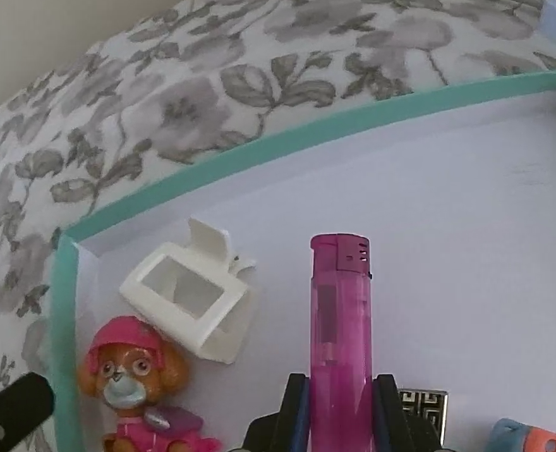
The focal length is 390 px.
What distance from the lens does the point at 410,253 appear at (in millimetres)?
157

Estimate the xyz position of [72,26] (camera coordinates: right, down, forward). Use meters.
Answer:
(-0.262, -0.256, 0.392)

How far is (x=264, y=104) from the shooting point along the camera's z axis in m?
0.234

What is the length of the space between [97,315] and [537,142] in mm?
249

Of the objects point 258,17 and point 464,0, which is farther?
point 258,17

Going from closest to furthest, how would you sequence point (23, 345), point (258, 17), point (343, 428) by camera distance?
point (343, 428) → point (23, 345) → point (258, 17)

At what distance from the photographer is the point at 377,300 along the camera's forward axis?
152 mm

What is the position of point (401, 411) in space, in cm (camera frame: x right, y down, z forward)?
(3.0, 4.6, 8.6)

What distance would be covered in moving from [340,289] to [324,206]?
6.5 centimetres

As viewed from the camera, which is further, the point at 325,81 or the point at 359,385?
the point at 325,81

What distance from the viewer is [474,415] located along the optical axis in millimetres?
118

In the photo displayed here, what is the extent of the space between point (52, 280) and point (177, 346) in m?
0.078

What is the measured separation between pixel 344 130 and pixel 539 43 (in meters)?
0.173

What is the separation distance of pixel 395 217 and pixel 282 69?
13.0cm

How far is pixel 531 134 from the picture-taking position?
0.167 meters

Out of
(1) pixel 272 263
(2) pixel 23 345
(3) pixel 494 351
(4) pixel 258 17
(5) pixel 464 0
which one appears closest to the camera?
(3) pixel 494 351

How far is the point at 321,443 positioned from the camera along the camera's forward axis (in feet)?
0.335

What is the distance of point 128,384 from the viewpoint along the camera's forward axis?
5.26 inches

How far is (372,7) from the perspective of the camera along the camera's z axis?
0.860 ft

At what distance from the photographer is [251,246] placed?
0.182m

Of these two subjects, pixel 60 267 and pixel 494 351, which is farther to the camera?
pixel 60 267

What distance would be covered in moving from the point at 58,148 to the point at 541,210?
0.340m

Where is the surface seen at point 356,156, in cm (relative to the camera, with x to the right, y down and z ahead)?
(3.8, -3.5, 18.7)
